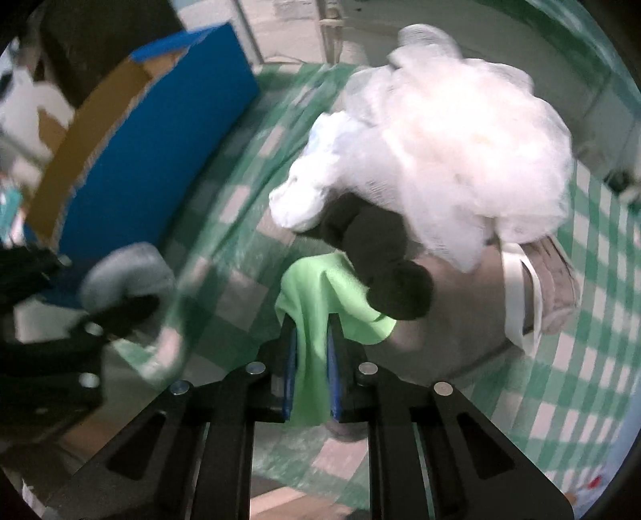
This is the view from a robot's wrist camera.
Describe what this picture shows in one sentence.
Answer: A black two-jawed gripper is at a light green piece of fabric beside a pile of white mesh, dark and grey-brown soft items on a green and white checkered surface, with a blue cardboard box and another black gripper at the left.
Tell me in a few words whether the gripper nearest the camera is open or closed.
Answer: Partly closed, around light green fabric
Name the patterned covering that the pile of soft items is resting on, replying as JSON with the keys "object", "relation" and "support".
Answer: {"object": "pile of soft items", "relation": "on", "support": "green and white checkered cloth"}
depth of the point at 197,136
Roughly is fine.
Answer: roughly 0.20 m
The point at 108,281: how much farther than the point at 273,407? Roughly is fine.
Answer: roughly 0.03 m
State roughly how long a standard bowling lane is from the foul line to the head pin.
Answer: A standard bowling lane is about 18.3 metres (60 feet) from the foul line to the head pin.
